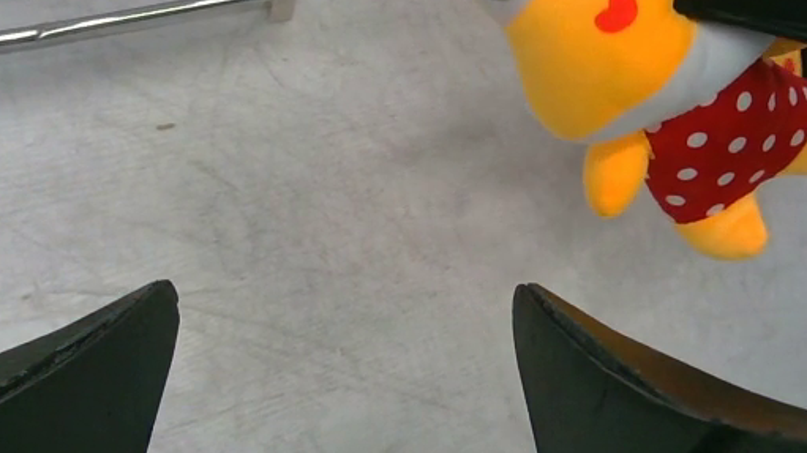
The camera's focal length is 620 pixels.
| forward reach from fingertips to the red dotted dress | 0.119 meters |
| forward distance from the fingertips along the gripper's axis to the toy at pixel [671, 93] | 0.110 meters |
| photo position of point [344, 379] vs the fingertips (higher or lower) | lower |
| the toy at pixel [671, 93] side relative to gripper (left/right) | right |
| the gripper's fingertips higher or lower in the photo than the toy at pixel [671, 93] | lower |
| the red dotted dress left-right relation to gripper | right |
